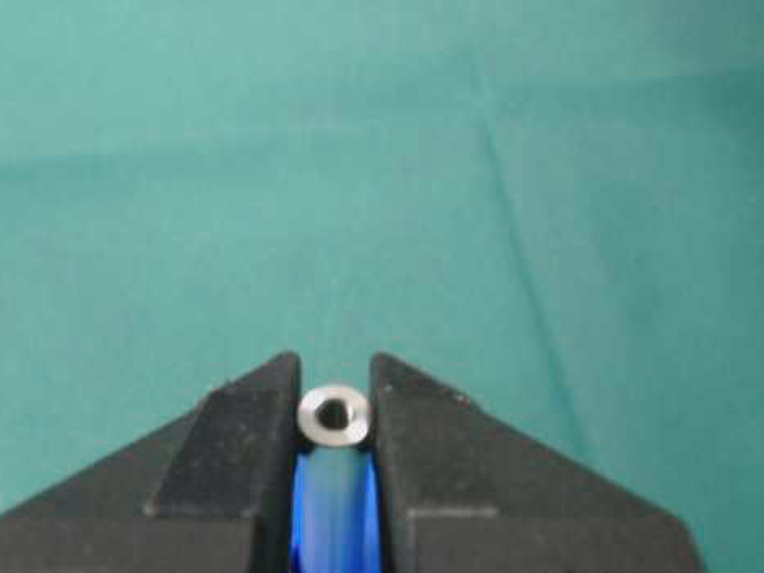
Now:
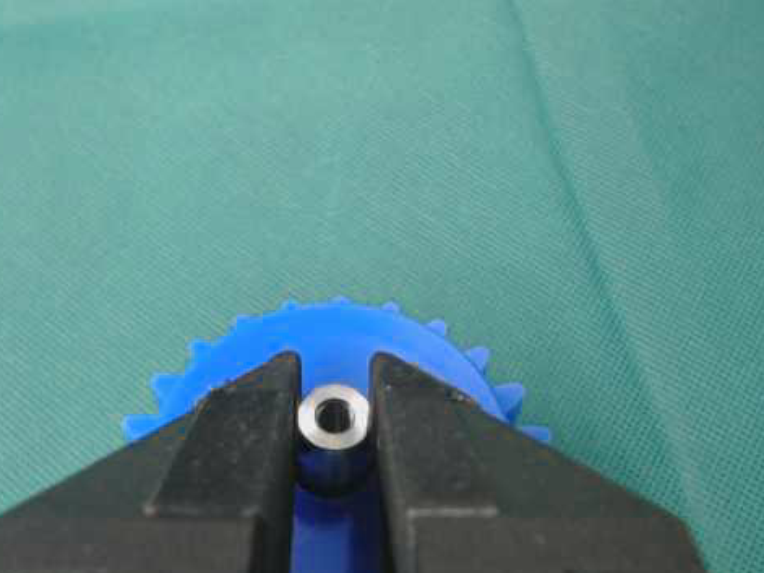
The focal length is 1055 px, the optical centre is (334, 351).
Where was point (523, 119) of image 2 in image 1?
[499, 251]
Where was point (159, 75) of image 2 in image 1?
[177, 207]
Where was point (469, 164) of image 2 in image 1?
[451, 292]
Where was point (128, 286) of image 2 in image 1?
[147, 398]
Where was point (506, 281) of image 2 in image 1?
[483, 398]
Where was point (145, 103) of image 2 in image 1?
[164, 232]
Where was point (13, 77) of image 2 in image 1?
[47, 206]
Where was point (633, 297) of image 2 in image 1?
[595, 415]
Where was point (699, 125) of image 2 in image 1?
[656, 259]
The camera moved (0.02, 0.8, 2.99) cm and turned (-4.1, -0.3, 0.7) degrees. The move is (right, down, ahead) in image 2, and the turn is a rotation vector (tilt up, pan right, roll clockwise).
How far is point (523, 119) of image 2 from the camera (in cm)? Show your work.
Match in image 1: (499, 251)
Lens distortion: small
Corrected for the turn = (499, 251) rotated by (4.1, 0.3, -0.7) degrees = (505, 172)
Parallax in y = 172 − 119 = 53 px
Pixels from centre = 172 − 351 = -179 px
Depth = (focal length × move down − pixels from centre × move ahead) / parallax = (1055 × 0.8 − (-179) × 2.99) / 53 = (844 − (-535.21)) / 53 = 1379.21 / 53 = 26.0 cm
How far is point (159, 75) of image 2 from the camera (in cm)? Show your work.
Match in image 1: (177, 207)
Lens distortion: small
Corrected for the turn = (177, 207) rotated by (4.1, 0.3, -0.7) degrees = (179, 131)
Parallax in y = 131 − 75 = 56 px
Pixels from centre = 131 − 351 = -220 px
Depth = (focal length × move down − pixels from centre × move ahead) / parallax = (1055 × 0.8 − (-220) × 2.99) / 56 = (844 − (-657.8)) / 56 = 1501.8 / 56 = 26.8 cm
